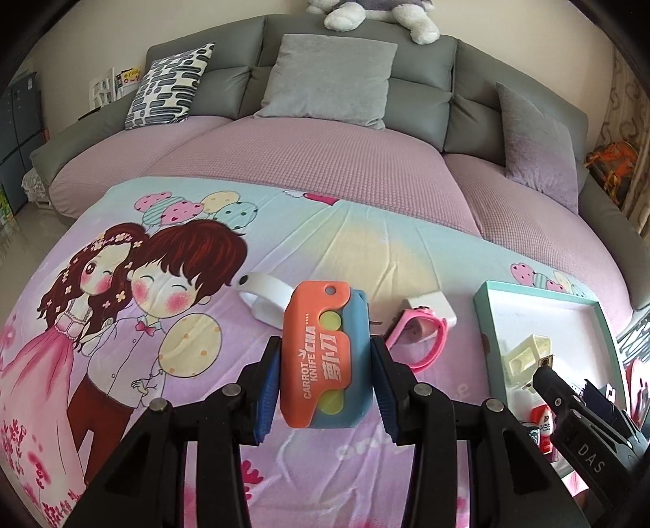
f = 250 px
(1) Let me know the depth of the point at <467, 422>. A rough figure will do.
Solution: ~6 cm.
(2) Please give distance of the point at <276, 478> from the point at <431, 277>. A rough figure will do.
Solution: ~25 cm.
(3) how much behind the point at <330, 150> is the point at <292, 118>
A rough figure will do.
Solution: ~15 cm.
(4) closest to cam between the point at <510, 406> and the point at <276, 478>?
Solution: The point at <276, 478>.
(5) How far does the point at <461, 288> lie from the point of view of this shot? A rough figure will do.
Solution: ~26 cm.
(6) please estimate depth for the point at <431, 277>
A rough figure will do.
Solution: ~27 cm.
